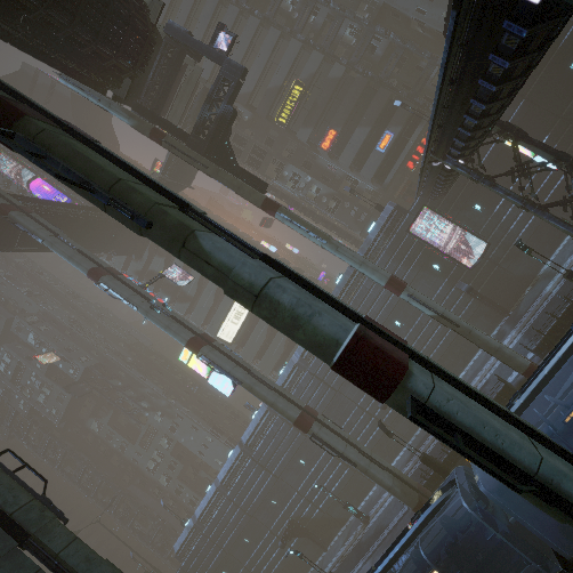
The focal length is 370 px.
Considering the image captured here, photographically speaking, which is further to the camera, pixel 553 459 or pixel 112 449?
pixel 112 449

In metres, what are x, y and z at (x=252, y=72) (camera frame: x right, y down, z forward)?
(-3.80, -25.51, 45.61)

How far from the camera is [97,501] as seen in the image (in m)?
61.7

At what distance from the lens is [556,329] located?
20.2m

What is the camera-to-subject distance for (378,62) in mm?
43823

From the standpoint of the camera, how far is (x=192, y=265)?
23.4 ft

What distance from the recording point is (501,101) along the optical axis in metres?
11.2

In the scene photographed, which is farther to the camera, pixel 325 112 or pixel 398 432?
pixel 325 112

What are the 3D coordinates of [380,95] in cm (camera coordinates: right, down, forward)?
(1070, -2122, 4121)

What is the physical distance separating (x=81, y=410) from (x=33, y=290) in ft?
75.5

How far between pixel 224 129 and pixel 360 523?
114 ft

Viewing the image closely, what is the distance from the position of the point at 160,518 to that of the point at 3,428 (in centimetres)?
3347

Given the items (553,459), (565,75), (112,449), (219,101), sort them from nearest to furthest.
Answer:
(553,459) → (219,101) → (565,75) → (112,449)

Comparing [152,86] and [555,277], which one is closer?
[555,277]

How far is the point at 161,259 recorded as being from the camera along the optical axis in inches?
2127

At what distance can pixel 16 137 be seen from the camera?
7.70 m

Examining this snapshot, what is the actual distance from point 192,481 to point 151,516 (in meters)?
7.87

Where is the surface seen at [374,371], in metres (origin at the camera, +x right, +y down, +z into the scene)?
(1.52, 1.46, 6.04)

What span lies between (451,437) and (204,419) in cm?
5975

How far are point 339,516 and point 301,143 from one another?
4365cm

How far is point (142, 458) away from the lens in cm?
6148

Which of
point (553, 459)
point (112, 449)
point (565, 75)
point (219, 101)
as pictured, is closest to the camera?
point (553, 459)

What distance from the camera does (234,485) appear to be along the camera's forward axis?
39.9 m
